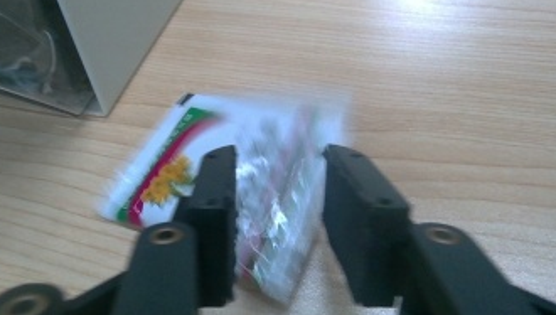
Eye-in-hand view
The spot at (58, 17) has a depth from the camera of 14.5 centimetres.
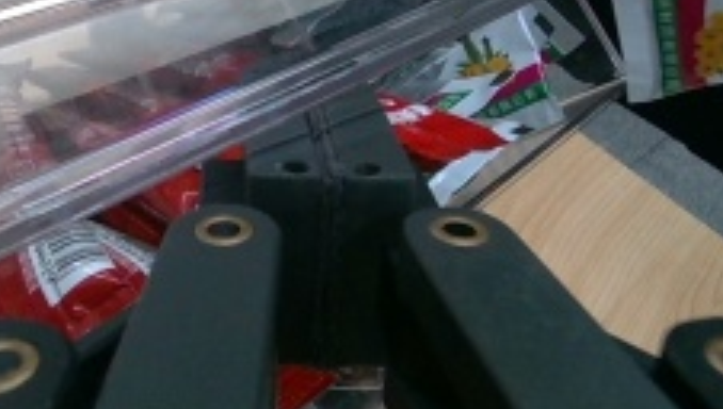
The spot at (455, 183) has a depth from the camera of 20.9 centimetres.
